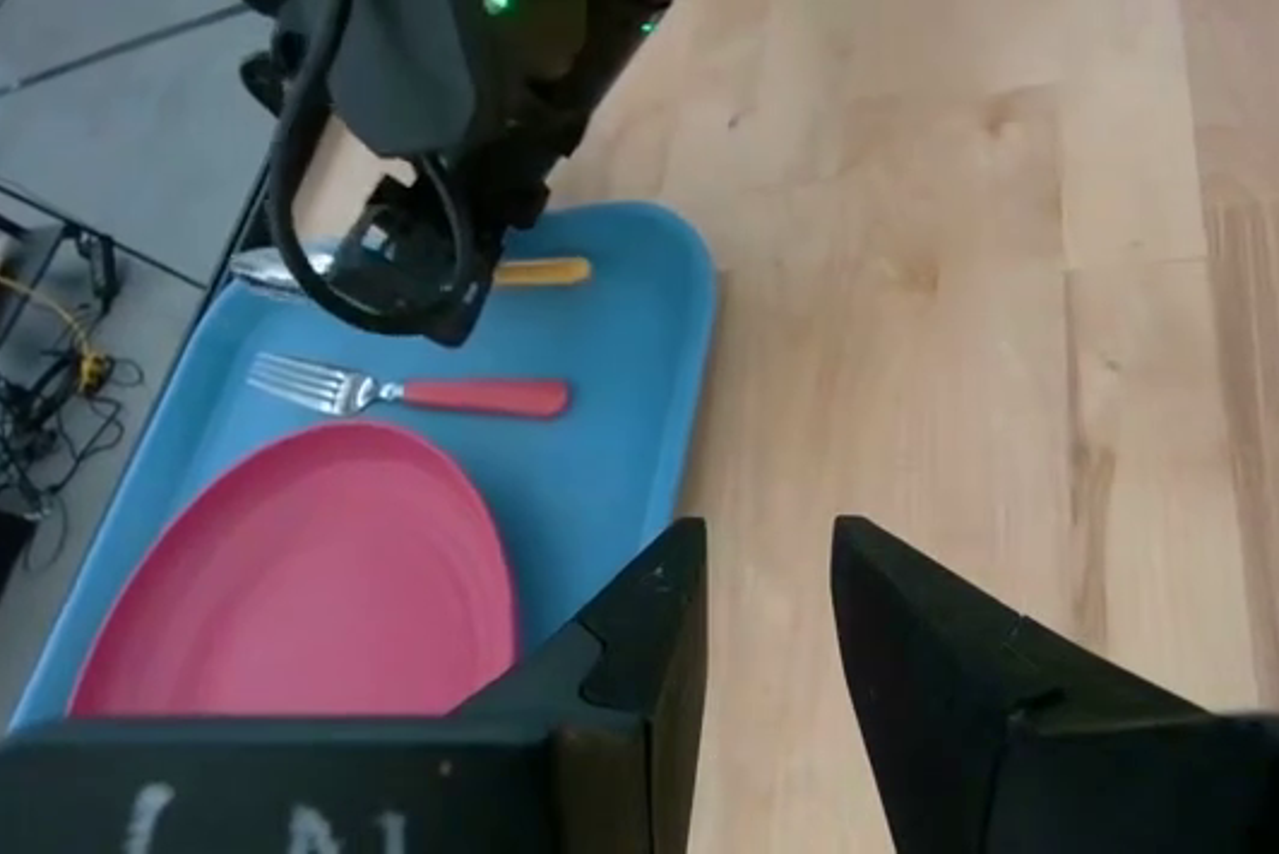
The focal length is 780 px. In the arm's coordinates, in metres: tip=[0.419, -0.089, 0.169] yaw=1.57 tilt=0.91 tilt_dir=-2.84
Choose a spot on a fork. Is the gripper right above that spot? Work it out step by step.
Fork: at (320, 386)
Where the gripper would land: (923, 729)
Error right in the picture: about -0.306 m
Error up in the picture: about 0.198 m
Picture right, in the arm's axes = (cos(yaw), sin(yaw)) = (cos(1.57), sin(1.57)) = (0.001, 1.000)
Picture up, in the arm's axes = (-sin(yaw), cos(yaw)) = (-1.000, 0.001)
Move = error right * picture right + error up * picture up = -0.306 * (0.001, 1.000) + 0.198 * (-1.000, 0.001) = (-0.198, -0.306) m
Target = tip + move = (0.419, -0.089) + (-0.198, -0.306) = (0.221, -0.395) m
Distance to move = sqrt((-0.198)^2 + (-0.306)^2) = 0.364 m
Lined up (within 0.02 m)? 0.364 >= 0.02, so no
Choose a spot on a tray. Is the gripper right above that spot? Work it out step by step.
Tray: at (578, 477)
Where the gripper would land: (923, 729)
Error right in the picture: about -0.134 m
Error up in the picture: about 0.112 m
Picture right, in the arm's axes = (cos(yaw), sin(yaw)) = (cos(1.57), sin(1.57)) = (0.001, 1.000)
Picture up, in the arm's axes = (-sin(yaw), cos(yaw)) = (-1.000, 0.001)
Move = error right * picture right + error up * picture up = -0.134 * (0.001, 1.000) + 0.112 * (-1.000, 0.001) = (-0.112, -0.134) m
Target = tip + move = (0.419, -0.089) + (-0.112, -0.134) = (0.307, -0.223) m
Distance to move = sqrt((-0.112)^2 + (-0.134)^2) = 0.175 m
Lined up (within 0.02 m)? 0.175 >= 0.02, so no
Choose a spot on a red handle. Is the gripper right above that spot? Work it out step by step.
Red handle: at (530, 398)
Where the gripper would land: (923, 729)
Error right in the picture: about -0.159 m
Error up in the picture: about 0.155 m
Picture right, in the arm's axes = (cos(yaw), sin(yaw)) = (cos(1.57), sin(1.57)) = (0.001, 1.000)
Picture up, in the arm's axes = (-sin(yaw), cos(yaw)) = (-1.000, 0.001)
Move = error right * picture right + error up * picture up = -0.159 * (0.001, 1.000) + 0.155 * (-1.000, 0.001) = (-0.155, -0.159) m
Target = tip + move = (0.419, -0.089) + (-0.155, -0.159) = (0.264, -0.248) m
Distance to move = sqrt((-0.155)^2 + (-0.159)^2) = 0.222 m
Lined up (within 0.02 m)? 0.222 >= 0.02, so no
